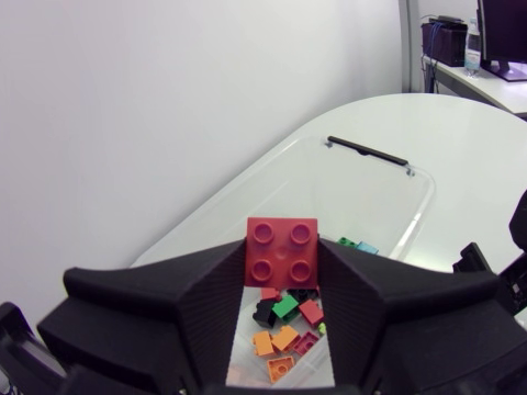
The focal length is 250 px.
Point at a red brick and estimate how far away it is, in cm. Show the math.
Position in the image: (282, 252)
Opposite edges: (281, 217), (281, 289)
Apparent span = 289 − 217 = 72 px
Actual span ≈ 3.0 cm
Distance from the camera = focal length × actual span / apparent span = 250 × 3.0 / 72 = 10.4 cm
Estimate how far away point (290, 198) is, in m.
0.335
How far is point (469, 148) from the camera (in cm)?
48.9
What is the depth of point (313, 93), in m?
0.723
